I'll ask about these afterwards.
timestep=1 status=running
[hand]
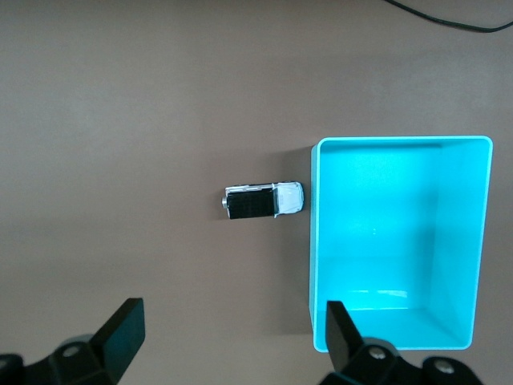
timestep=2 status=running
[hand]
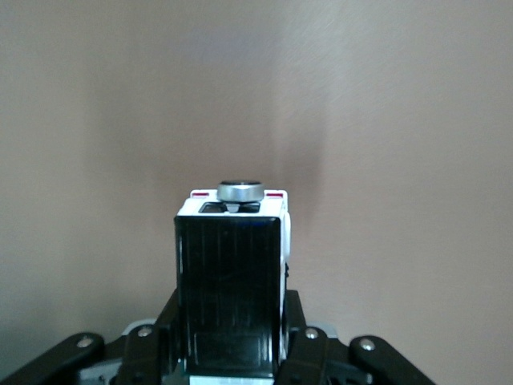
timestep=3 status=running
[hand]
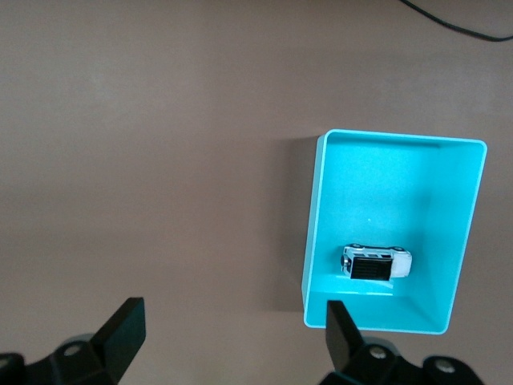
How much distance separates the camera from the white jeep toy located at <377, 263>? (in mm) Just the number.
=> 519
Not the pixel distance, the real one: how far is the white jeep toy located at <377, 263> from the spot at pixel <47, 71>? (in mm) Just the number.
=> 629
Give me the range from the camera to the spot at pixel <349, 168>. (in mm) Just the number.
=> 536
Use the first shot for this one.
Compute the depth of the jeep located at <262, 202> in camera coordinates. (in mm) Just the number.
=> 494
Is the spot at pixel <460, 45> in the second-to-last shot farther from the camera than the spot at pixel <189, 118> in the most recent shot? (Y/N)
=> N
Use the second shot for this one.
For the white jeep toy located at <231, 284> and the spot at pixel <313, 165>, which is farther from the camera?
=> spot at pixel <313, 165>
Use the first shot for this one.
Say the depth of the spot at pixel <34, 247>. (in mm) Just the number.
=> 514
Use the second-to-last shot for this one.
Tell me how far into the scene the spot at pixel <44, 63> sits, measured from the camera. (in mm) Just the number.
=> 199
